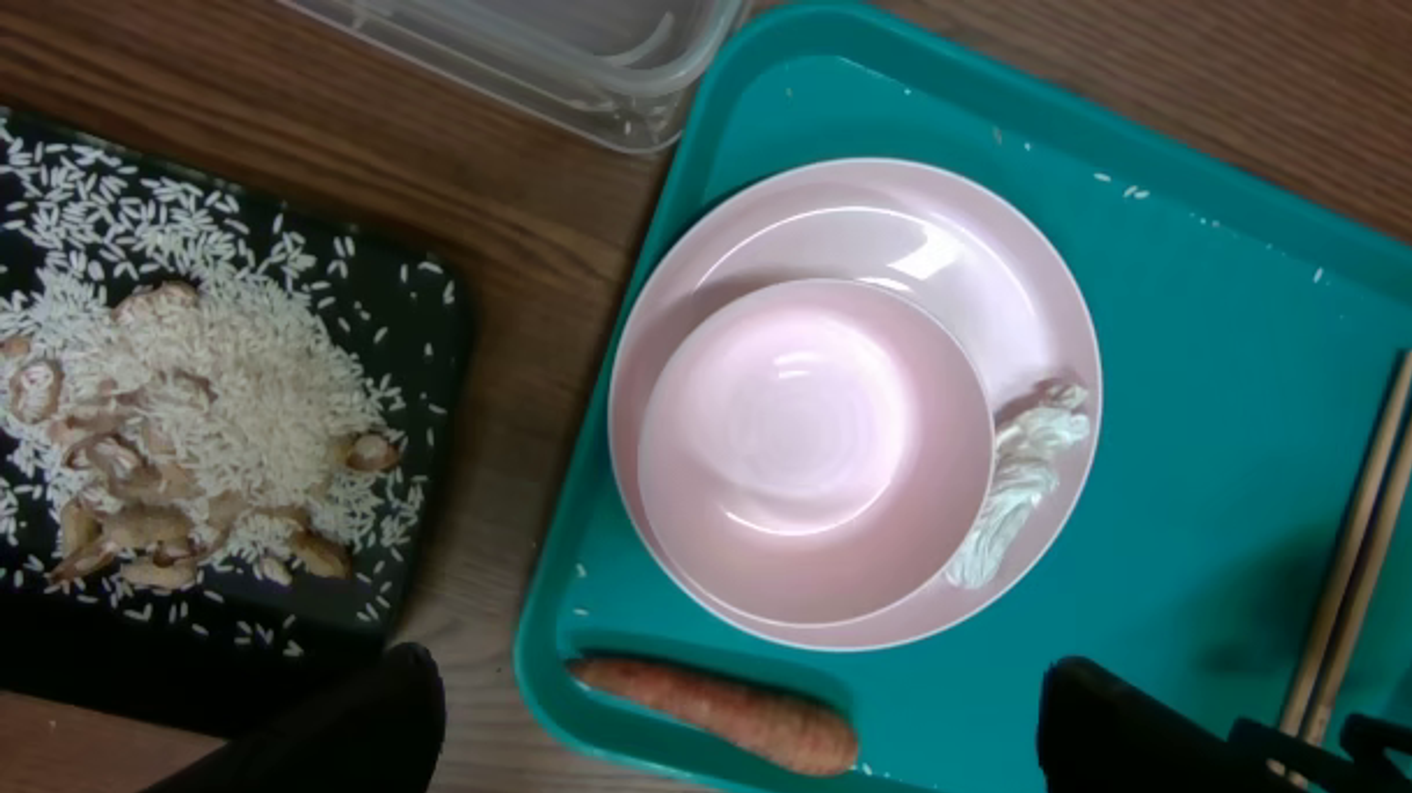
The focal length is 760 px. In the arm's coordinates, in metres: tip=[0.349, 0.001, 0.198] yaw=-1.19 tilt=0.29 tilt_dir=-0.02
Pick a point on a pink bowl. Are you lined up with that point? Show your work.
Pink bowl: at (817, 439)
Spot straight below the gripper: (681, 414)
Gap right in the picture ~ 0.053 m
Gap up in the picture ~ -0.010 m
Picture right, in the arm's axes = (cos(yaw), sin(yaw)) = (cos(-1.19), sin(-1.19)) = (0.372, -0.928)
Picture up, in the arm's axes = (-sin(yaw), cos(yaw)) = (0.928, 0.372)
Move = gap right * picture right + gap up * picture up = 0.053 * (0.372, -0.928) + (-0.010) * (0.928, 0.372) = (0.010, -0.053) m
Goal = tip + move = (0.349, 0.001) + (0.010, -0.053) = (0.359, -0.052) m
Length of the move = sqrt(0.010**2 + (-0.053)**2) = 0.054 m
Lined up (within 0.02 m)? 0.054 >= 0.02, so no
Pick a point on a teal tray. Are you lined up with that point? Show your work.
Teal tray: at (1260, 302)
Spot straight below the gripper: (681, 414)
Gap right in the picture ~ 0.238 m
Gap up in the picture ~ 0.044 m
Picture right, in the arm's axes = (cos(yaw), sin(yaw)) = (cos(-1.19), sin(-1.19)) = (0.372, -0.928)
Picture up, in the arm's axes = (-sin(yaw), cos(yaw)) = (0.928, 0.372)
Move = gap right * picture right + gap up * picture up = 0.238 * (0.372, -0.928) + 0.044 * (0.928, 0.372) = (0.129, -0.204) m
Goal = tip + move = (0.349, 0.001) + (0.129, -0.204) = (0.478, -0.203) m
Length of the move = sqrt(0.129**2 + (-0.204)**2) = 0.241 m
Lined up (within 0.02 m)? 0.241 >= 0.02, so no
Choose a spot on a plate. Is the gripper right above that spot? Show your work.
Plate: at (889, 223)
Spot straight below the gripper: (681, 414)
Gap right in the picture ~ 0.076 m
Gap up in the picture ~ 0.071 m
Picture right, in the arm's axes = (cos(yaw), sin(yaw)) = (cos(-1.19), sin(-1.19)) = (0.372, -0.928)
Picture up, in the arm's axes = (-sin(yaw), cos(yaw)) = (0.928, 0.372)
Move = gap right * picture right + gap up * picture up = 0.076 * (0.372, -0.928) + 0.071 * (0.928, 0.372) = (0.094, -0.044) m
Goal = tip + move = (0.349, 0.001) + (0.094, -0.044) = (0.443, -0.043) m
Length of the move = sqrt(0.094**2 + (-0.044)**2) = 0.104 m
Lined up (within 0.02 m)? 0.104 >= 0.02, so no
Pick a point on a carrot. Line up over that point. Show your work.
Carrot: at (780, 726)
Spot straight below the gripper: (681, 414)
Gap right in the picture ~ 0.038 m
Gap up in the picture ~ -0.127 m
Picture right, in the arm's axes = (cos(yaw), sin(yaw)) = (cos(-1.19), sin(-1.19)) = (0.372, -0.928)
Picture up, in the arm's axes = (-sin(yaw), cos(yaw)) = (0.928, 0.372)
Move = gap right * picture right + gap up * picture up = 0.038 * (0.372, -0.928) + (-0.127) * (0.928, 0.372) = (-0.104, -0.083) m
Goal = tip + move = (0.349, 0.001) + (-0.104, -0.083) = (0.245, -0.082) m
Length of the move = sqrt((-0.104)**2 + (-0.083)**2) = 0.133 m
Already lined up (within 0.02 m)? 0.133 >= 0.02, so no
